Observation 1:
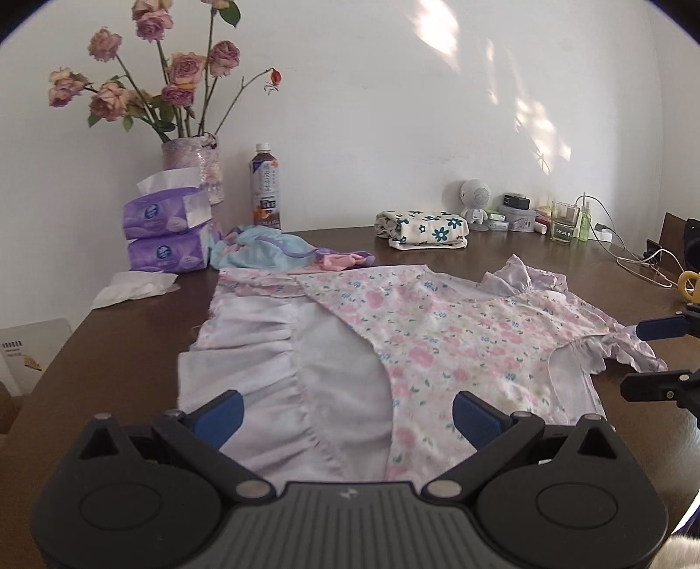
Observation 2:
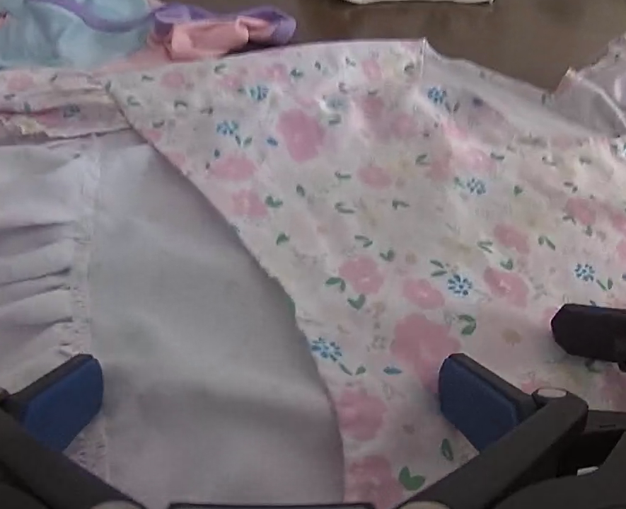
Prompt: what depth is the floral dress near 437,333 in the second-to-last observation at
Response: 33.6 cm

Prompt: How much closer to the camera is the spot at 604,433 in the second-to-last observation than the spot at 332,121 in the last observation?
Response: 18.4 cm

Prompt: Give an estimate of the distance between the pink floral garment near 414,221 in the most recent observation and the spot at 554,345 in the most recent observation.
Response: 7.5 cm

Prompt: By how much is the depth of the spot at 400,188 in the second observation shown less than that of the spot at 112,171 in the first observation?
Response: 34.6 cm

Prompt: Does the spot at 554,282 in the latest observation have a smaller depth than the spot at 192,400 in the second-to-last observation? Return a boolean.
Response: true

